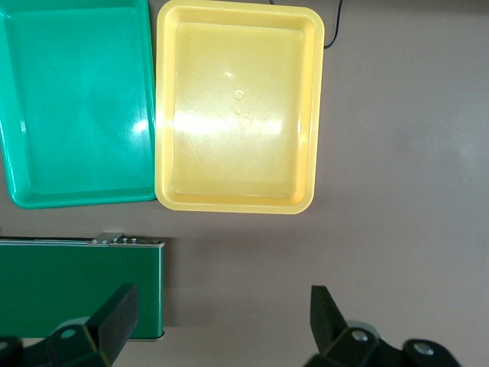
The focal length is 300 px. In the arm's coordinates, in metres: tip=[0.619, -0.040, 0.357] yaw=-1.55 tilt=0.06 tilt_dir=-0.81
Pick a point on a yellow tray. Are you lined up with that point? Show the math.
Yellow tray: at (240, 65)
Where the gripper would land: (229, 205)
Offset right in the picture ~ 0.022 m
Offset up in the picture ~ 0.235 m
Picture right, in the arm's axes = (cos(yaw), sin(yaw)) = (cos(-1.55), sin(-1.55)) = (0.021, -1.000)
Picture up, in the arm's axes = (-sin(yaw), cos(yaw)) = (1.000, 0.021)
Move = offset right * picture right + offset up * picture up = 0.022 * (0.021, -1.000) + 0.235 * (1.000, 0.021) = (0.235, -0.017) m
New position = tip + move = (0.619, -0.040) + (0.235, -0.017) = (0.854, -0.057) m
Distance to move = sqrt(0.235**2 + (-0.017)**2) = 0.236 m
Lined up (within 0.02 m)? 0.236 >= 0.02, so no
